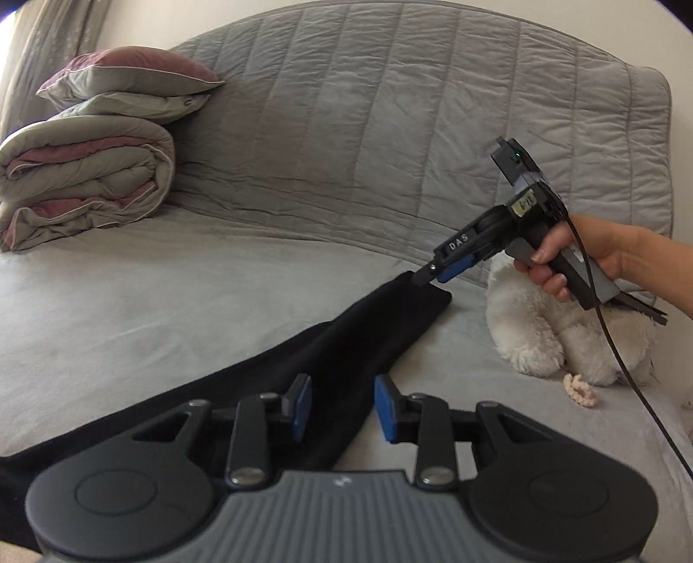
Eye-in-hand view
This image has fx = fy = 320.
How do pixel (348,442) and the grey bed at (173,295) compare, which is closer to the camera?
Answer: Pixel (348,442)
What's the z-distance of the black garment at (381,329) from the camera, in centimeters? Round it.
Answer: 31 cm
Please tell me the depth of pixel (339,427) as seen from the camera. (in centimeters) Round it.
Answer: 20 cm
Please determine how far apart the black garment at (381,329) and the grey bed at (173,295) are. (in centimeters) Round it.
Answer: 23 cm
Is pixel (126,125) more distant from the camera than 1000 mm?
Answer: No
